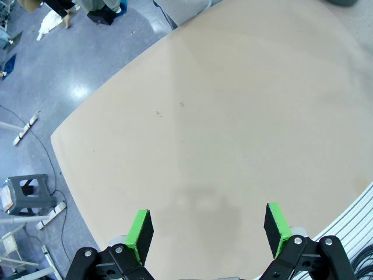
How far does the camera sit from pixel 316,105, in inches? 15.1 in
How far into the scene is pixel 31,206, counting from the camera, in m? 1.291 m
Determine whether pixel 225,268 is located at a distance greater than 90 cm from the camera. No
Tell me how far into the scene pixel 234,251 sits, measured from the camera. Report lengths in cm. 38.0 cm
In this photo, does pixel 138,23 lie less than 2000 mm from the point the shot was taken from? Yes
